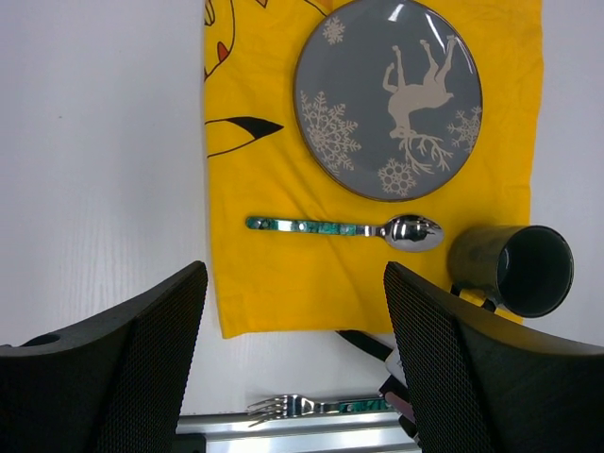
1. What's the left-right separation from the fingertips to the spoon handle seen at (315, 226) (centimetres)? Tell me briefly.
It's 1.8 centimetres to the right.
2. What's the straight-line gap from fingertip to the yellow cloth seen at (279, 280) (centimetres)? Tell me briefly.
The yellow cloth seen at (279, 280) is 23.8 centimetres away.
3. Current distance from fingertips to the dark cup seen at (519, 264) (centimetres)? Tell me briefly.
About 37.2 centimetres from the dark cup seen at (519, 264).
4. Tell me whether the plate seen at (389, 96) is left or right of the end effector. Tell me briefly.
Going by the photo, right.
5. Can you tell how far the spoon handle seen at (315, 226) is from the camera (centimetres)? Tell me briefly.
I'd say 38.6 centimetres.
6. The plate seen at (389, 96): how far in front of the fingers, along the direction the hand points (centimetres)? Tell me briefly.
It's 28.3 centimetres.
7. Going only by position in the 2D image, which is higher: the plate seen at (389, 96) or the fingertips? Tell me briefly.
In the 2D image, the plate seen at (389, 96) appears higher than the fingertips.
